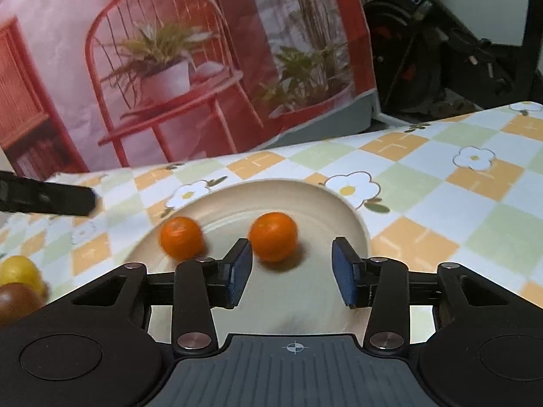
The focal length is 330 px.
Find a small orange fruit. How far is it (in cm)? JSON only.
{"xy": [273, 232], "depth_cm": 21.9}
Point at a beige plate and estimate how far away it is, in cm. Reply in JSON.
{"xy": [292, 298], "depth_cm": 20.0}
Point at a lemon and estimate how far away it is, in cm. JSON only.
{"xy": [17, 268], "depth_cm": 23.5}
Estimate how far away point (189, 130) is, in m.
0.928
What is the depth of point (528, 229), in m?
0.184
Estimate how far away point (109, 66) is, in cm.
74.6
